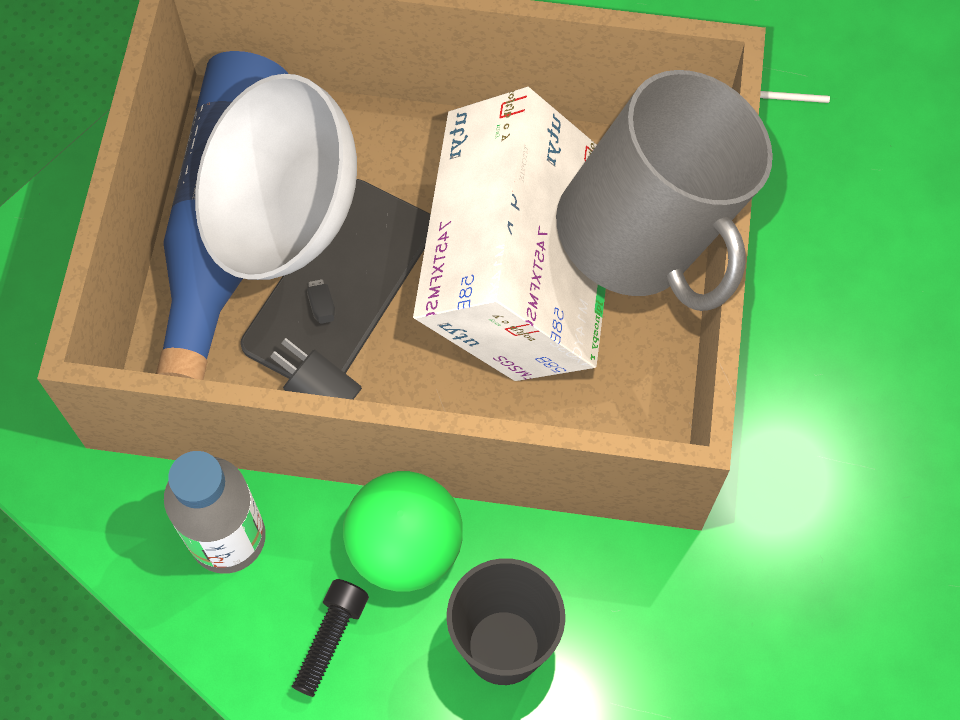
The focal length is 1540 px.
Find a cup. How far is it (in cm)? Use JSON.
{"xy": [505, 619], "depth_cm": 95.3}
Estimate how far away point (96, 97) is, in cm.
183.6
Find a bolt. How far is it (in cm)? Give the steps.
Pixel: (329, 633)
Opposite edges: (299, 691), (353, 584)
Apparent size = √((353 − 299)² + (691 − 584)²) = 120 px
Physical size ≈ 7.1 cm
Depth = focal length × physical size ÷ apparent size = 1540 × 7.1 ÷ 120 = 91.1 cm
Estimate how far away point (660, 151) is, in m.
0.964
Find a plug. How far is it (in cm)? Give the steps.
Pixel: (316, 375)
Opposite edges: (273, 359), (358, 392)
Apparent size = √((358 − 273)² + (392 − 359)²) = 91 px
Physical size ≈ 5.8 cm
Depth = focal length × physical size ÷ apparent size = 1540 × 5.8 ÷ 91 = 98.2 cm
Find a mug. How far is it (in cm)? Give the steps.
Pixel: (649, 214)
Opposite edges: (635, 295), (694, 72)
Apparent size = √((694 − 635)² + (295 − 72)²) = 231 px
Physical size ≈ 14.0 cm
Depth = focal length × physical size ÷ apparent size = 1540 × 14.0 ÷ 231 = 93.3 cm
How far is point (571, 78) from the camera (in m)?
1.044
